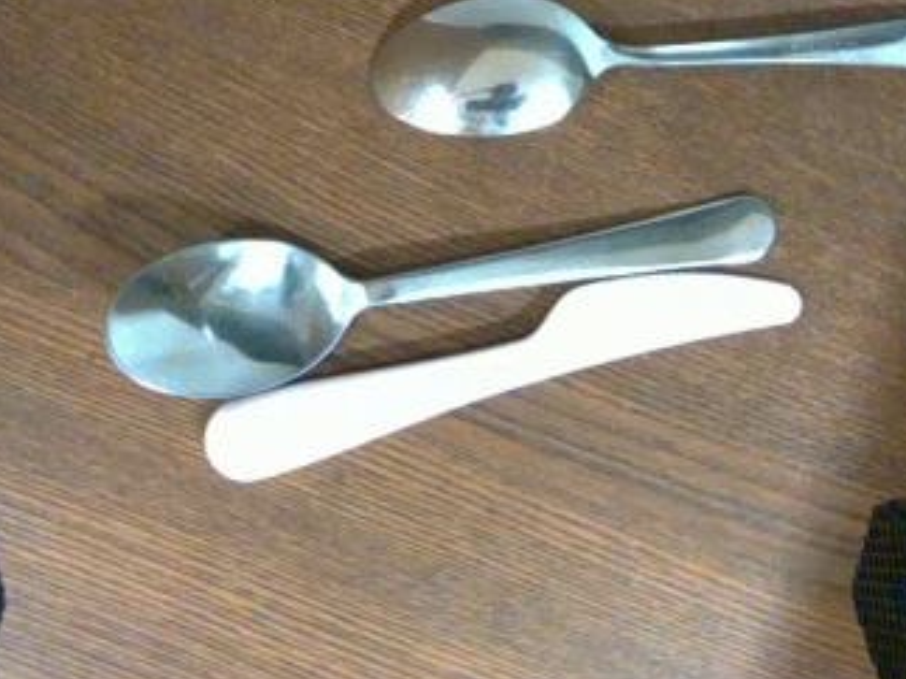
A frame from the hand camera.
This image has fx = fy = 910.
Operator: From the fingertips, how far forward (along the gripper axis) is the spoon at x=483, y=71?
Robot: 18.8 cm.
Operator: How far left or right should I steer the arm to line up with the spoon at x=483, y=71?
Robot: It's 1.4 cm to the right.
